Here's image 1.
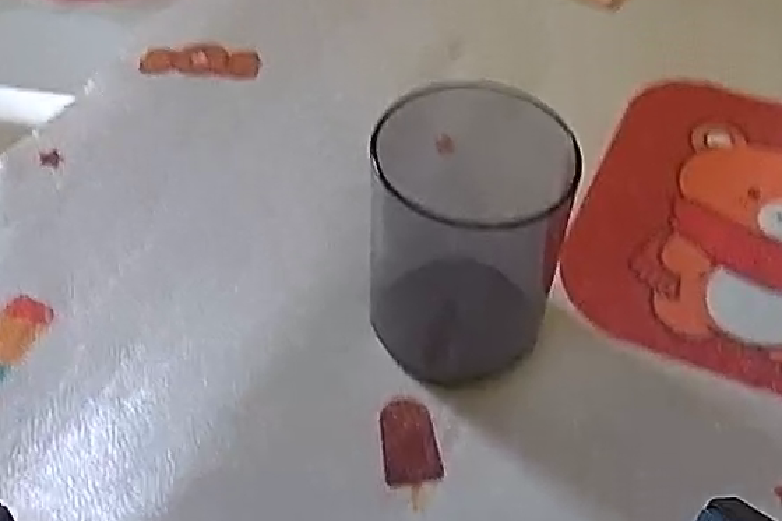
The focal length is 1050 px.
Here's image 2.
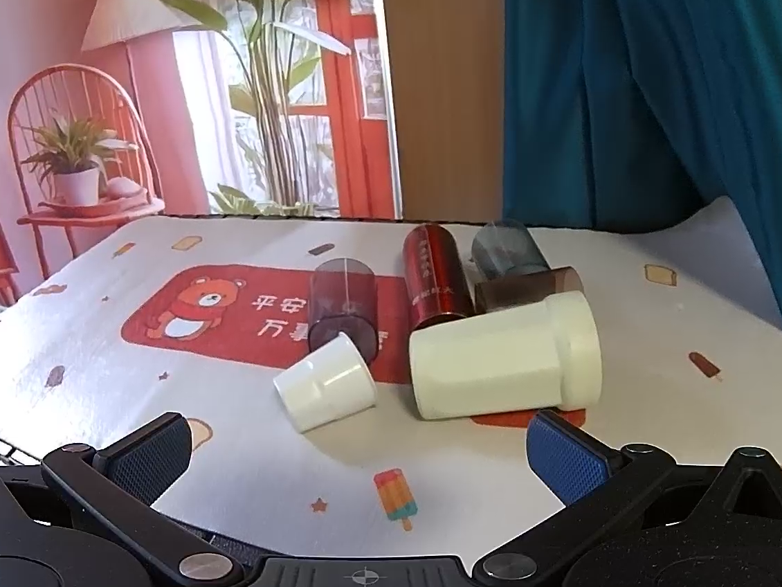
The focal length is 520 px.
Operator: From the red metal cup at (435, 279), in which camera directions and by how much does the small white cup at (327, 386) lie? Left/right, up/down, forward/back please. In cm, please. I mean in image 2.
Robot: Left 9.2 cm, down 8.2 cm, back 8.6 cm.
